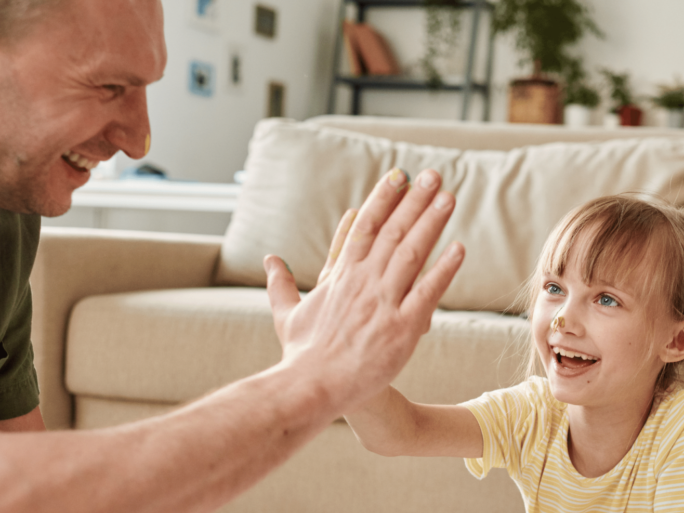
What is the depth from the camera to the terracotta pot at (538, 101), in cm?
548.8
